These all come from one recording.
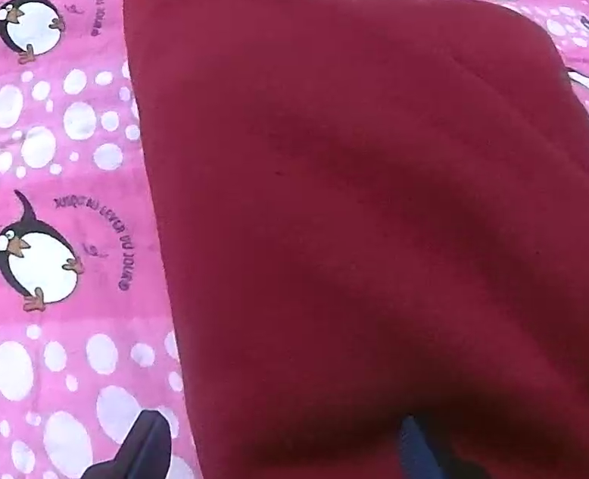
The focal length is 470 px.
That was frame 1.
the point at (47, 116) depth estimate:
8 inches
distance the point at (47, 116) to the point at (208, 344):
6 inches
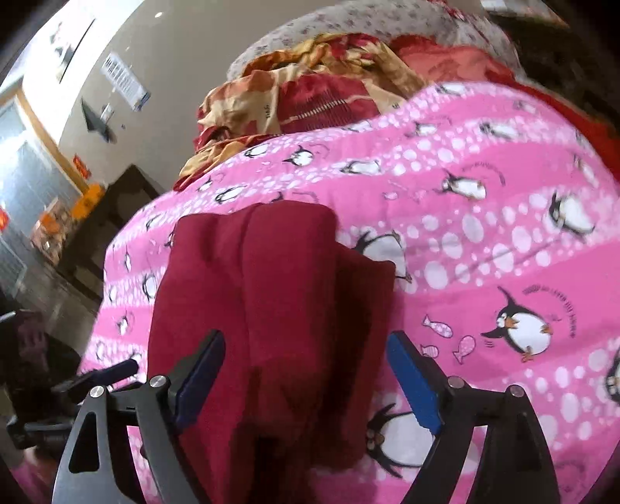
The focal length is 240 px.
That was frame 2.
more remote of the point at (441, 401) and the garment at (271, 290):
the garment at (271, 290)
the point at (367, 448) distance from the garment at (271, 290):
5 inches
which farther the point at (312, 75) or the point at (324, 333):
the point at (312, 75)
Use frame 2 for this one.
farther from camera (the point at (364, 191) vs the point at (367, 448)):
the point at (364, 191)
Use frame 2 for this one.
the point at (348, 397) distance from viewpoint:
5 inches
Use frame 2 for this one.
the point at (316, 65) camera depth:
20 inches
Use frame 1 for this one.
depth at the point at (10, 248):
7 inches
